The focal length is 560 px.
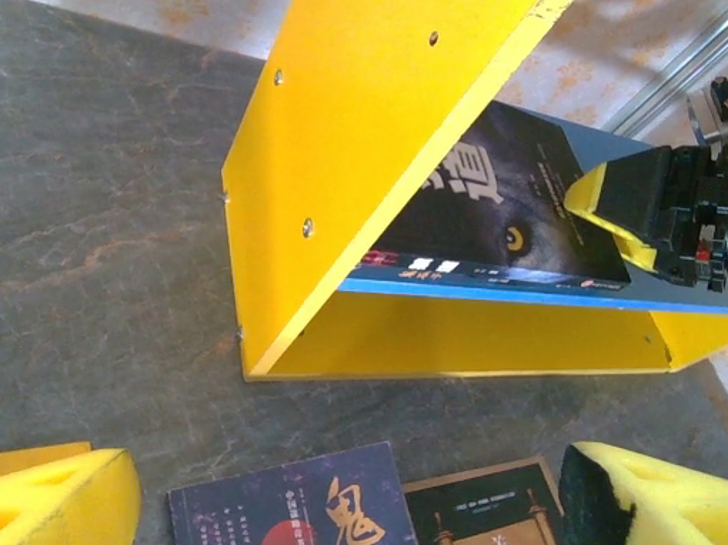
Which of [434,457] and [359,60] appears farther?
[434,457]

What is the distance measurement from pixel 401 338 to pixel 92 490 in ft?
1.328

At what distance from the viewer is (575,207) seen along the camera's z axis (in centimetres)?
37.8

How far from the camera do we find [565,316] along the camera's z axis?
0.594 meters

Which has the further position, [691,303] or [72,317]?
[691,303]

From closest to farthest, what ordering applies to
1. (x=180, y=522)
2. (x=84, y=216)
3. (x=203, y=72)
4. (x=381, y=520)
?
(x=180, y=522) < (x=381, y=520) < (x=84, y=216) < (x=203, y=72)

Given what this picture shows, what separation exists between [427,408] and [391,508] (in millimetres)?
108

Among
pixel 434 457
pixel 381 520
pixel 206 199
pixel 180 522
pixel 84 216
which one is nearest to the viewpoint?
pixel 180 522

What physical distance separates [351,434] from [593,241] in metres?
0.220

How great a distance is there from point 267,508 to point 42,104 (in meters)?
0.363

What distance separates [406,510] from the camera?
1.230 ft

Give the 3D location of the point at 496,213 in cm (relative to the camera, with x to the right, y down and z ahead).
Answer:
(8.2, -3.7, 35.3)

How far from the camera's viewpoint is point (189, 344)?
1.297 ft

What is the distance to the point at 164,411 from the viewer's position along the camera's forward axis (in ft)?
1.191

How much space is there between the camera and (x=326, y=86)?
311 mm

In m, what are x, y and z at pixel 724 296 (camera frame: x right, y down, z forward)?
(0.313, 0.020, 0.496)

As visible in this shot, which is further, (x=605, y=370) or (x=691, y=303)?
(x=605, y=370)

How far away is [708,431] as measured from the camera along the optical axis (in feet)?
2.047

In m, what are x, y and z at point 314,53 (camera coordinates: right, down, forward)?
(-0.029, -0.129, 0.329)

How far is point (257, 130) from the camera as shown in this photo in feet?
1.355

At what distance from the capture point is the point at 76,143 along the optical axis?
0.441 metres

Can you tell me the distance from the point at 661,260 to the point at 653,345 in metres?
0.295

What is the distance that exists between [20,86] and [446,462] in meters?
0.460
